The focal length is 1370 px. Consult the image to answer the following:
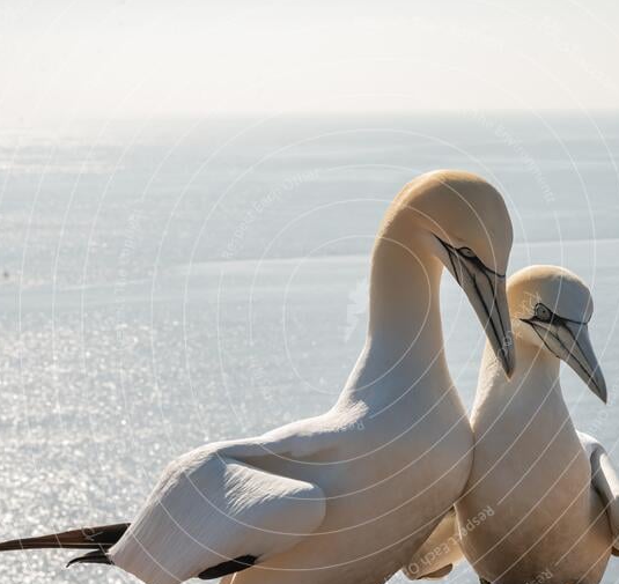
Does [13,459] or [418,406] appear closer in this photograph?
[418,406]

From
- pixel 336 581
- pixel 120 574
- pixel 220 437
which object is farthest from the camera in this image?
pixel 220 437

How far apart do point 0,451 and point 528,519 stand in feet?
29.4

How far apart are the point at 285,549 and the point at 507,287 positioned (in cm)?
122

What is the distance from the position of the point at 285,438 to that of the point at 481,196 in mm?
994

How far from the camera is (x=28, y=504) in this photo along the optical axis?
1075 cm

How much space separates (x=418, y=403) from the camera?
14.7 feet

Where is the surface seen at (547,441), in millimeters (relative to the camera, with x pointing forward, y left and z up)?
(4732, -830, -520)

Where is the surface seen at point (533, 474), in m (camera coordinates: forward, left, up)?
(4.66, -0.77, -0.63)

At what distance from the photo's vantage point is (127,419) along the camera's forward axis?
37.9 ft

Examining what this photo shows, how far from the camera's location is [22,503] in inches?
425

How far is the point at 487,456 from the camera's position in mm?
4656

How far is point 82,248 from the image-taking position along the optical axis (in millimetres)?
19185

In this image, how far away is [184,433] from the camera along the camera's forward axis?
45.5ft

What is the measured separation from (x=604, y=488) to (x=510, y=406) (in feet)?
1.76

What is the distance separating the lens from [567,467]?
475 cm

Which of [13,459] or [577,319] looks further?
[13,459]

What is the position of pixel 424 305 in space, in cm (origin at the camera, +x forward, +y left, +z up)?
(462, -39, -5)

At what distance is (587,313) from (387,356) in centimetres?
70

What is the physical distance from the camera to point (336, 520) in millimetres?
4281

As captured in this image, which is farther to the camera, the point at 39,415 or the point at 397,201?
the point at 39,415

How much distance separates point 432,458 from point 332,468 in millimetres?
336

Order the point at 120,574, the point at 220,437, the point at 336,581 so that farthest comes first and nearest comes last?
1. the point at 220,437
2. the point at 120,574
3. the point at 336,581
